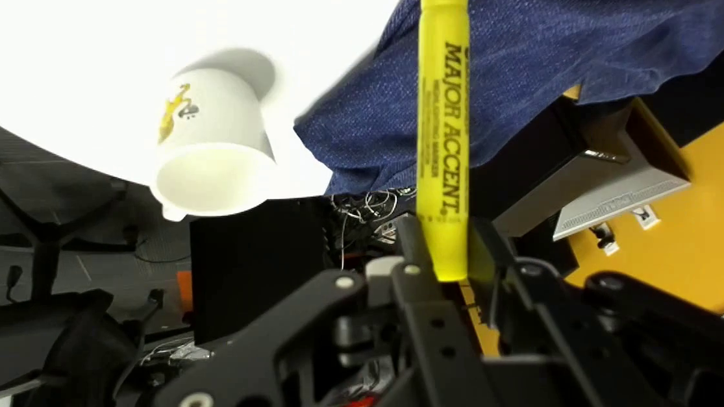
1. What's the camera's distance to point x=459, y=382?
Around 0.080 m.
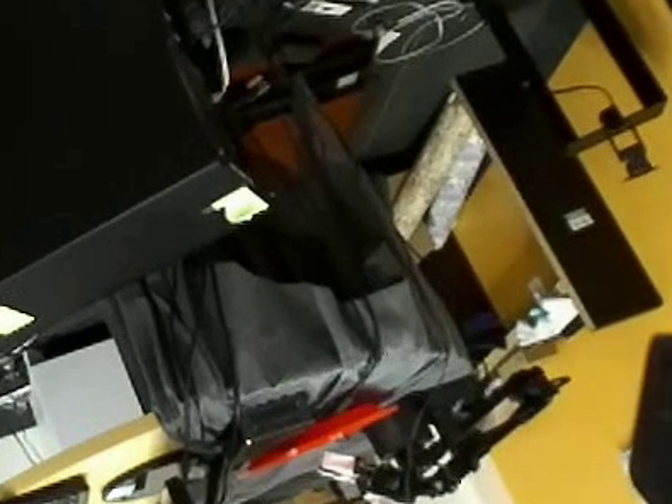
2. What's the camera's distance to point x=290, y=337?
Around 1.845 m.
